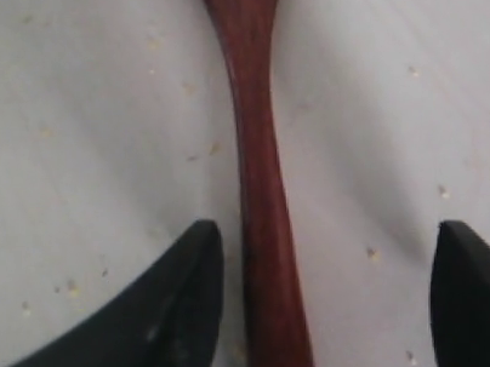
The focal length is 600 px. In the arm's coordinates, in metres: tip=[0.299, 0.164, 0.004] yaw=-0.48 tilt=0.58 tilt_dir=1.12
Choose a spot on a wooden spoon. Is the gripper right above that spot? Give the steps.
Wooden spoon: at (251, 80)
Where the gripper would land: (330, 261)
Error right in the image ≈ -0.020 m
Error up in the image ≈ 0.040 m
Image right, in the arm's axes = (cos(yaw), sin(yaw)) = (cos(-0.48), sin(-0.48)) = (0.887, -0.462)
Image up, in the arm's axes = (-sin(yaw), cos(yaw)) = (0.462, 0.887)
Move = error right × image right + error up × image up = -0.020 × (0.887, -0.462) + 0.040 × (0.462, 0.887) = (0.001, 0.045) m
Goal = tip + move = (0.299, 0.164) + (0.001, 0.045) = (0.300, 0.209) m
Distance to move = √(0.001² + 0.045²) = 0.045 m
Lined up (within 0.02 m)? 0.045 ≥ 0.02, so no
